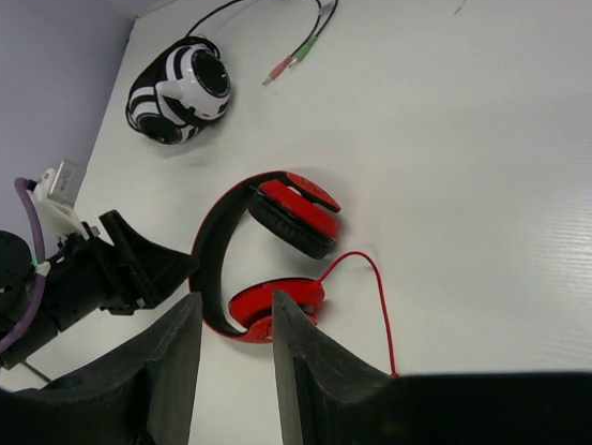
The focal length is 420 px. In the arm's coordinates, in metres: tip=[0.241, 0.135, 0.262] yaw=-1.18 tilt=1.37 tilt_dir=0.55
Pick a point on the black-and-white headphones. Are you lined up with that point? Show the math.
Black-and-white headphones: at (179, 95)
Spot straight below the gripper: (445, 373)
Error right in the image ≈ -0.215 m
Error up in the image ≈ 0.339 m
Image right, in the arm's axes = (cos(yaw), sin(yaw)) = (cos(-1.18), sin(-1.18)) = (0.381, -0.925)
Image up, in the arm's axes = (-sin(yaw), cos(yaw)) = (0.925, 0.381)
Move = error right × image right + error up × image up = -0.215 × (0.381, -0.925) + 0.339 × (0.925, 0.381) = (0.232, 0.328) m
New position = tip + move = (0.241, 0.135) + (0.232, 0.328) = (0.473, 0.463) m
Distance to move = √(0.232² + 0.328²) = 0.402 m
Lined up (within 0.02 m)? 0.402 ≥ 0.02, so no
